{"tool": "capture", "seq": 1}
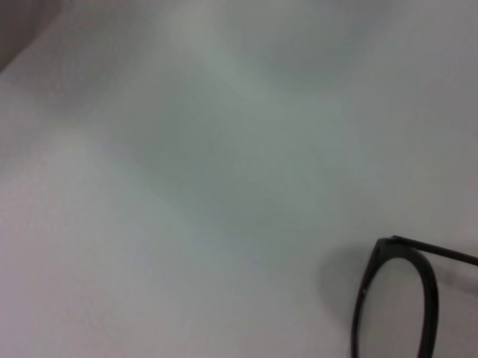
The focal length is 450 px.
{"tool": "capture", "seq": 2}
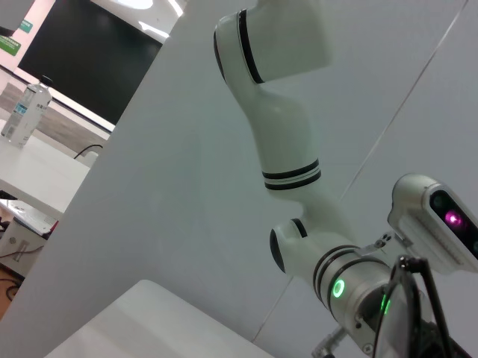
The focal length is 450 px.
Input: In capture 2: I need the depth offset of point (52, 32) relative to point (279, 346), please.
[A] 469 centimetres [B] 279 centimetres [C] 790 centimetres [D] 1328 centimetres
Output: [B]
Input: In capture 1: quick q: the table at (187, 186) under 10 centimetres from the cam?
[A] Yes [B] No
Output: [B]
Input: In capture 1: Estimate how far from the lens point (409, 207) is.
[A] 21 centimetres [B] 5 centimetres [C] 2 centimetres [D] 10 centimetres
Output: [A]
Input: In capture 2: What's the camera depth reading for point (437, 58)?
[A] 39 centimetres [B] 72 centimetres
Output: [B]
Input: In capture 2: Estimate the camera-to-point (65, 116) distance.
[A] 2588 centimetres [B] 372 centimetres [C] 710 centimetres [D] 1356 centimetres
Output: [B]
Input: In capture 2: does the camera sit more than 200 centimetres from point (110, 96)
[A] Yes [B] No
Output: [A]
